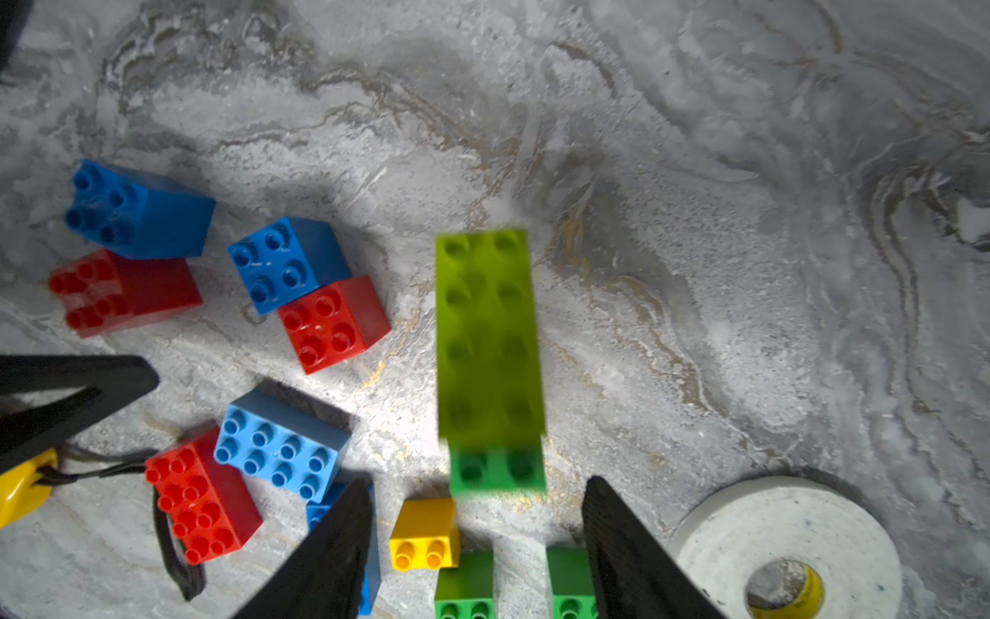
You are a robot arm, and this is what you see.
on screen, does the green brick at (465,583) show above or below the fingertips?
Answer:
below
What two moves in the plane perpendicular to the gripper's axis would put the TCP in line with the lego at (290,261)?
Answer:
left: 8.4 centimetres, then up: 3.5 centimetres
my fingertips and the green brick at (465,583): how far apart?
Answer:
13.2 centimetres
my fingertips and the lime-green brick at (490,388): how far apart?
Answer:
2.9 centimetres
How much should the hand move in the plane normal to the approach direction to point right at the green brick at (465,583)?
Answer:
left: 0.9 centimetres, then down: 12.5 centimetres
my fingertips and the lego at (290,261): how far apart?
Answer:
12.1 centimetres
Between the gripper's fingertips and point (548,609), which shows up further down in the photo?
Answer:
point (548,609)
